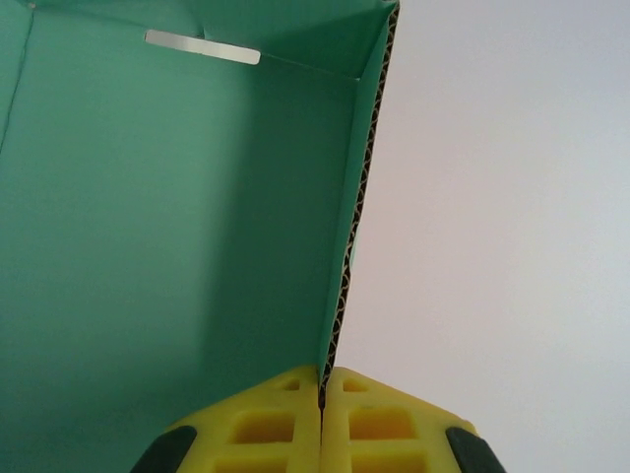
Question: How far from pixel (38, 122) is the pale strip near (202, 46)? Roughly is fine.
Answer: 2 inches.

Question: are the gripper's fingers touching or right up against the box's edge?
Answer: yes, the fingers are right at the edge of the box.

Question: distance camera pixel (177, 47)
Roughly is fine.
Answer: 5 inches.

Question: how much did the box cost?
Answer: can't tell from the photo

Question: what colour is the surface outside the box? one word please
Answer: white

